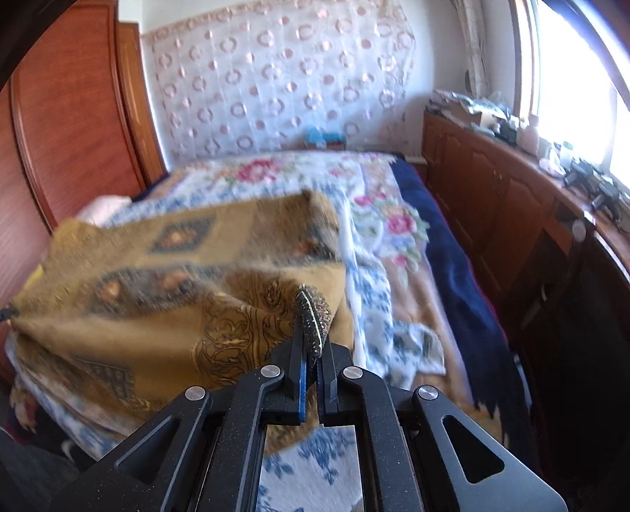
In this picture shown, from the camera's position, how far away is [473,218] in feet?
3.931

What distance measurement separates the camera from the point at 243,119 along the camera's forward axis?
5.841ft

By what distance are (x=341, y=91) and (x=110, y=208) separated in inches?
73.20

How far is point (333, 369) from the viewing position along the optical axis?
0.258ft

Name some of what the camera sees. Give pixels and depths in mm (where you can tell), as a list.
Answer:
- bed [378, 236]: 731 mm
- wooden cabinet [492, 189]: 957 mm
- cloth [158, 283]

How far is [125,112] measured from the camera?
891mm

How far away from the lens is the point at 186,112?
169.7 centimetres

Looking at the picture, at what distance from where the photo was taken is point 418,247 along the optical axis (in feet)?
2.220

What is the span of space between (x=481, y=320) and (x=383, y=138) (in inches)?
71.86

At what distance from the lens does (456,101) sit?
1104 mm

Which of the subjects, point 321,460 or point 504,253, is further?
point 504,253

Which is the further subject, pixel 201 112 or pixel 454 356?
pixel 201 112

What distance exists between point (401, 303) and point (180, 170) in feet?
4.638

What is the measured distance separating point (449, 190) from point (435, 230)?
1.026 metres

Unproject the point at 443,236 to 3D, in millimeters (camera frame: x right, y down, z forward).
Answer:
(437, -80, 703)

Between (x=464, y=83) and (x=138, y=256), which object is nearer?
(x=138, y=256)

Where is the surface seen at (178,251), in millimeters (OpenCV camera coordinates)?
(-175, -12, 293)

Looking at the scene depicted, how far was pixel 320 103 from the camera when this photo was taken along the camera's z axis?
5.545 ft
